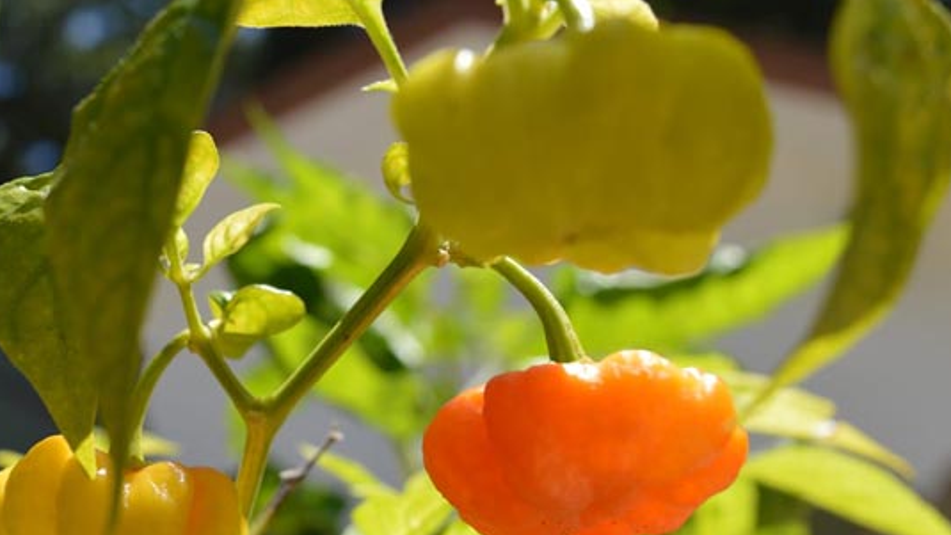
- Estimate how far from the lens the pepper stem at (544, 311) is.
- approximately 36.0 cm
- Please report the distance between the lens and the sunlit leaf at (130, 185).
- approximately 27.2 cm
- What's the distance between the orange pepper at (587, 450) and the sunlit leaf at (130, 185)?
- approximately 8.7 cm
- So how far away from us is the yellow-green leaf at (29, 303) in this picture?
- approximately 31.2 cm
- Give me the range from the camera to the orange pepper at (587, 450).
- approximately 33.1 cm
- Estimate, in the real 3D scene, the distance from the ripening pepper fruit at (587, 143) to the yellow-green leaf at (29, 303).
- approximately 7.8 cm
